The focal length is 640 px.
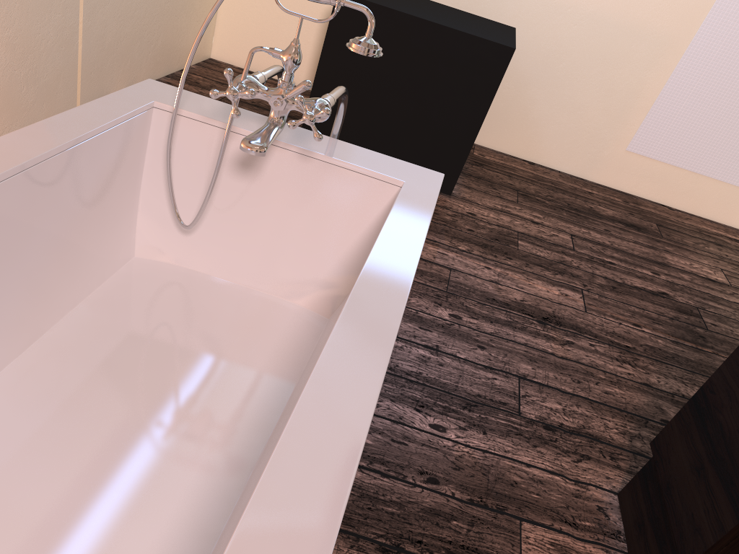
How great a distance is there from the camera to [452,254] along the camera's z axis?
9.25 feet

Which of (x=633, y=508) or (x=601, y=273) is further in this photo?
(x=601, y=273)

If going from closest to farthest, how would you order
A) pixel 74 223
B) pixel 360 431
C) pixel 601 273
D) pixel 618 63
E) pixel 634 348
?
1. pixel 360 431
2. pixel 74 223
3. pixel 634 348
4. pixel 601 273
5. pixel 618 63

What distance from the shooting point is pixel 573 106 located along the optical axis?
410 centimetres

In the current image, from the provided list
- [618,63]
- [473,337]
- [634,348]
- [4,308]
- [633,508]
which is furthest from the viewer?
[618,63]

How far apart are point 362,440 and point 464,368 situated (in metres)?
1.40

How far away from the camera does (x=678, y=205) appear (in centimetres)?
432

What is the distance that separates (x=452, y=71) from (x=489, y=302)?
1.23 metres

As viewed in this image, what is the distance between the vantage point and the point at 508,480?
1.76 metres

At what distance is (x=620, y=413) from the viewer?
7.09 ft

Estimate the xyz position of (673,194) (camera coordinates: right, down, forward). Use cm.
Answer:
(204, -72, 428)

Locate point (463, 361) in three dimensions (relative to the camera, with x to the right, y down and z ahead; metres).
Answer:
(0.32, 0.20, 2.16)

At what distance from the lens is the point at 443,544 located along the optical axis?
1.54 metres

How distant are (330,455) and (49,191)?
827mm

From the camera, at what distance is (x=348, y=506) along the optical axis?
5.08ft

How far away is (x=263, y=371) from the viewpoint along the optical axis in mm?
1394

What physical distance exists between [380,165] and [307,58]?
119 inches

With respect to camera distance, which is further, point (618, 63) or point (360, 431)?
point (618, 63)

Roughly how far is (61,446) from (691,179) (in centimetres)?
421

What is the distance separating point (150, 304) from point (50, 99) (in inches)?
71.7

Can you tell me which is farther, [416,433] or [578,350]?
[578,350]

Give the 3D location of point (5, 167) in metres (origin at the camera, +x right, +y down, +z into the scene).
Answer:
(-0.61, -0.23, 1.07)

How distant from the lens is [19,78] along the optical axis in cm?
255
